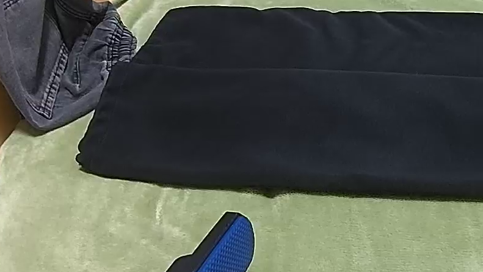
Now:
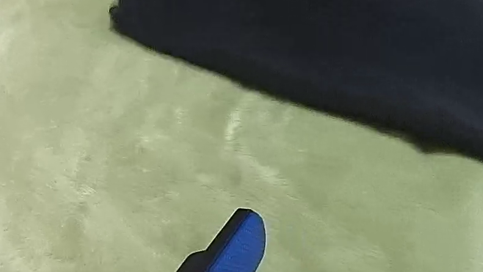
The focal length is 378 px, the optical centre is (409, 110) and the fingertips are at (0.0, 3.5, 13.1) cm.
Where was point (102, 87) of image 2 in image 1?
[83, 205]
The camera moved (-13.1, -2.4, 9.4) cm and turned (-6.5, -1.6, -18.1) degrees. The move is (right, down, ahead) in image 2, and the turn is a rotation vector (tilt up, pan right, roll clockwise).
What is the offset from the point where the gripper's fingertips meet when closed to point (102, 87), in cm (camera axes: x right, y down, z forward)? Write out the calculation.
In image 1: (83, 205)
Lens distortion: significant, but it mostly cancels in the depth
With the camera's turn undone = (83, 205) rotated by (6.5, 1.6, 18.1) degrees = (97, 59)
Shift in y = 59 − 87 = -28 px
Pixels from centre = 59 − 110 = -51 px
Depth = (focal length × move down − pixels from centre × move ahead) / shift = (378 × (-2.4) − (-51) × 9.4) / (-28) = (-907.2 − (-479.4)) / (-28) = -427.8 / (-28) = 15.3 cm
Right of the camera ≈ -16.5 cm
Down from the camera ≈ -1.2 cm
Offset = (right, down, depth) − fingertips = (-16.5, -1.2, 15.3) − (0.0, 3.5, 13.1) = (-16.5, -4.7, 2.2) cm
Would the fingertips close on that exact spot? no
